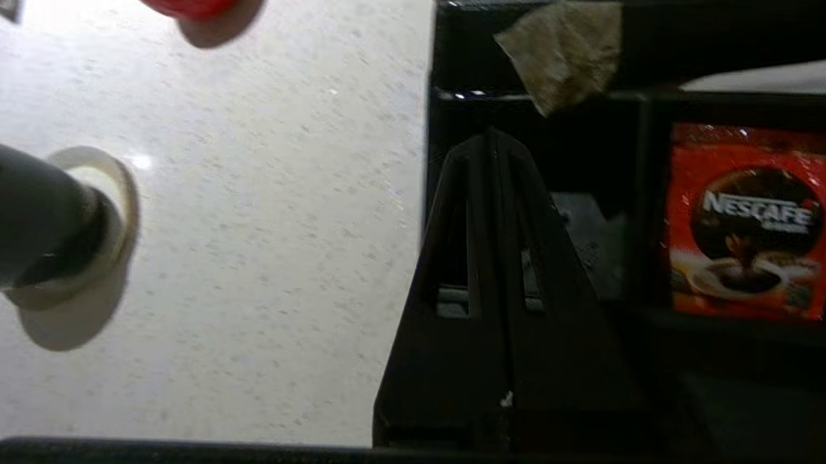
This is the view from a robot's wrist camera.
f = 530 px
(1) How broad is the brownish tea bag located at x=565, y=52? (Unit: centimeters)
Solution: 4.0 cm
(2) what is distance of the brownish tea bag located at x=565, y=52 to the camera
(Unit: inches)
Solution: 7.2 in
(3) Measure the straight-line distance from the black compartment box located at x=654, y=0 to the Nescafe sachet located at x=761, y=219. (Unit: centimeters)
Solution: 9.3 cm
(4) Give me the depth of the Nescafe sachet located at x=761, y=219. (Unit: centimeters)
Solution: 19.8 cm
